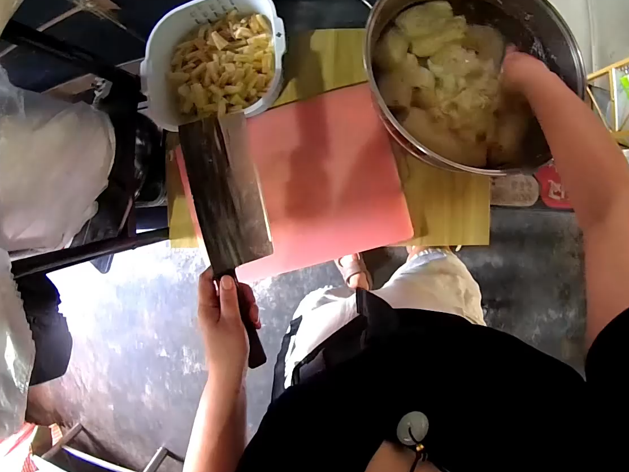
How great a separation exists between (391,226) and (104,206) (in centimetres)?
51.3

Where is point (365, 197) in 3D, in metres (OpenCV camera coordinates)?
(0.084, -0.065, 0.570)

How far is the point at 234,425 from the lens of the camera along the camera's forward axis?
34.4 centimetres

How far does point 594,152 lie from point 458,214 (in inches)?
12.41

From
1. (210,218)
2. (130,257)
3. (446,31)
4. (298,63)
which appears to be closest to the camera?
(210,218)

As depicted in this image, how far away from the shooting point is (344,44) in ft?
1.827

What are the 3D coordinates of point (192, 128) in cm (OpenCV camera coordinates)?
(-13.8, -11.7, 35.6)

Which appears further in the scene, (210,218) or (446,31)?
(446,31)

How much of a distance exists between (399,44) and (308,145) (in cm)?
22.4

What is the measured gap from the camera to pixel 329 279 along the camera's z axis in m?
1.287

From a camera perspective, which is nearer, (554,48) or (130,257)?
(554,48)

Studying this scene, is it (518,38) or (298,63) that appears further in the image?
(298,63)

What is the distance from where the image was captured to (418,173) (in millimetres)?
569

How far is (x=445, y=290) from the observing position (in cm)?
53.7

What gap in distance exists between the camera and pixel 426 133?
1.551 feet

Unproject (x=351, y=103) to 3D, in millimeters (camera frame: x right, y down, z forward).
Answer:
(57, -226, 559)

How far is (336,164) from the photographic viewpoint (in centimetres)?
57.1

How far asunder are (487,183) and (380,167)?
19.0cm

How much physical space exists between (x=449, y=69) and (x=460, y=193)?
213 millimetres

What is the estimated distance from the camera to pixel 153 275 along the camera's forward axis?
1.340 meters

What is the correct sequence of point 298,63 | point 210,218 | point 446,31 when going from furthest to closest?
point 298,63 → point 446,31 → point 210,218

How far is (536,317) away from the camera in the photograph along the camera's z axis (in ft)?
3.808

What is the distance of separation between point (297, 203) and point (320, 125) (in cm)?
13.7
